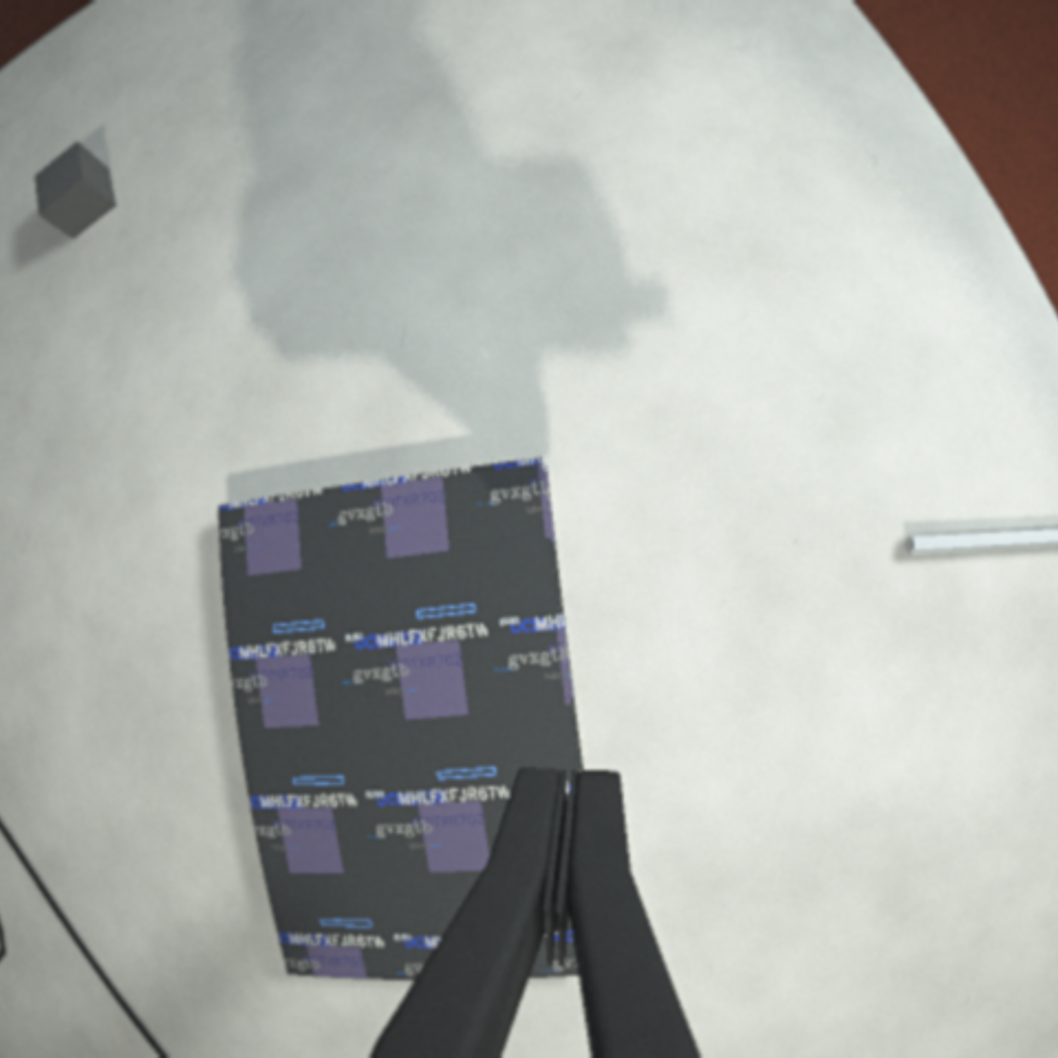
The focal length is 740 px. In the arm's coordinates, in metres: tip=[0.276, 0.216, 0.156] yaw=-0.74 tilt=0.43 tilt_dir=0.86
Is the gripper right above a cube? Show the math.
Cube: at (73, 190)
Where the gripper would land: (597, 716)
Error right in the image ≈ -0.246 m
Error up in the image ≈ 0.215 m
Image right, in the arm's axes = (cos(yaw), sin(yaw)) = (cos(-0.74), sin(-0.74)) = (0.738, -0.674)
Image up, in the arm's axes = (-sin(yaw), cos(yaw)) = (0.674, 0.738)
Move = error right × image right + error up × image up = -0.246 × (0.738, -0.674) + 0.215 × (0.674, 0.738) = (-0.037, 0.324) m
Goal = tip + move = (0.276, 0.216) + (-0.037, 0.324) = (0.239, 0.540) m
Length of the move = √((-0.037)² + 0.324²) = 0.326 m
Lined up (within 0.02 m)? 0.326 ≥ 0.02, so no
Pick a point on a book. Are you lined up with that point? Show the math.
Book: at (393, 699)
Where the gripper would land: (597, 716)
Error right in the image ≈ -0.068 m
Error up in the image ≈ 0.004 m
Image right, in the arm's axes = (cos(yaw), sin(yaw)) = (cos(-0.74), sin(-0.74)) = (0.738, -0.674)
Image up, in the arm's axes = (-sin(yaw), cos(yaw)) = (0.674, 0.738)
Move = error right × image right + error up × image up = -0.068 × (0.738, -0.674) + 0.004 × (0.674, 0.738) = (-0.047, 0.049) m
Goal = tip + move = (0.276, 0.216) + (-0.047, 0.049) = (0.229, 0.265) m
Length of the move = √((-0.047)² + 0.049²) = 0.068 m
Lined up (within 0.02 m)? 0.068 ≥ 0.02, so no
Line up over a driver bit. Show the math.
Driver bit: at (997, 538)
Where the gripper would land: (597, 716)
Error right in the image ≈ 0.144 m
Error up in the image ≈ 0.063 m
Image right, in the arm's axes = (cos(yaw), sin(yaw)) = (cos(-0.74), sin(-0.74)) = (0.738, -0.674)
Image up, in the arm's axes = (-sin(yaw), cos(yaw)) = (0.674, 0.738)
Move = error right × image right + error up × image up = 0.144 × (0.738, -0.674) + 0.063 × (0.674, 0.738) = (0.149, -0.051) m
Goal = tip + move = (0.276, 0.216) + (0.149, -0.051) = (0.425, 0.165) m
Length of the move = √(0.149² + (-0.051)²) = 0.157 m
Lined up before the move (within 0.02 m)? 0.157 ≥ 0.02, so no
